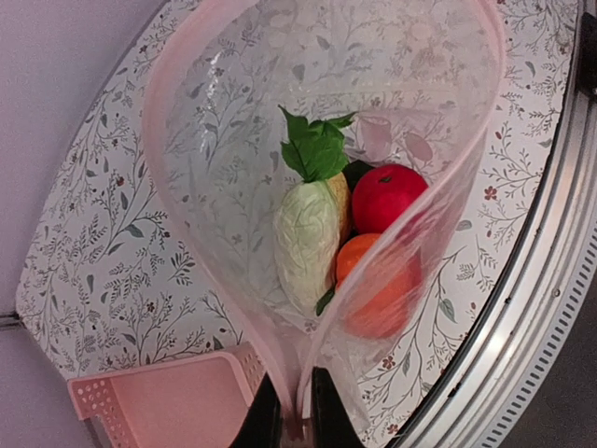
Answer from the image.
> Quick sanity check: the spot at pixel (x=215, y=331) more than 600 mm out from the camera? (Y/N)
N
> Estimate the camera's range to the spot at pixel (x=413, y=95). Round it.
37 cm
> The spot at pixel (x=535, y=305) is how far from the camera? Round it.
31 cm
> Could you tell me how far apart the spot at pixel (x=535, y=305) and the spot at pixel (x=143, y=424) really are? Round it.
58 cm
